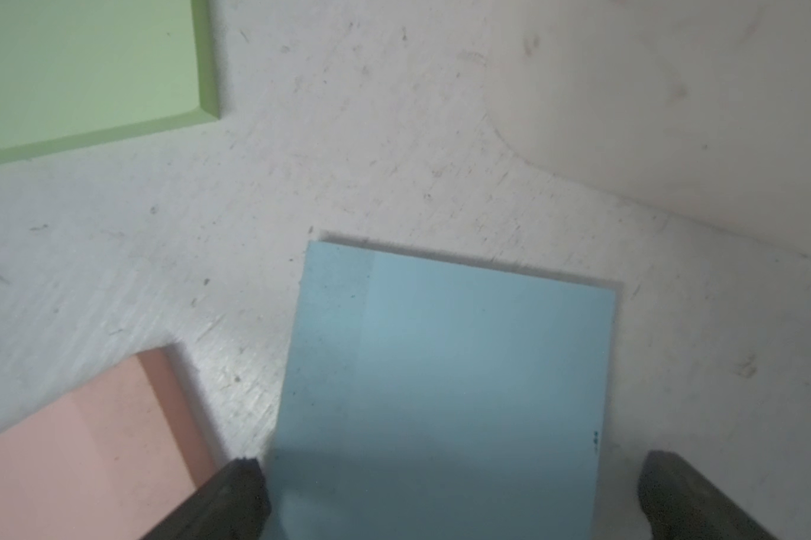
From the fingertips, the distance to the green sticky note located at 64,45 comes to 146 millimetres.
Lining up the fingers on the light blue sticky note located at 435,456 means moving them 0 millimetres to the right and 1 millimetre up.
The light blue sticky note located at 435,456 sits 96 millimetres from the camera.
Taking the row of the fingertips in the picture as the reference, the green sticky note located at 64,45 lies above it.
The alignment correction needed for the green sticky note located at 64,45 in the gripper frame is 103 millimetres to the left and 84 millimetres up.
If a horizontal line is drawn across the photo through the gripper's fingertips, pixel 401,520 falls below it.
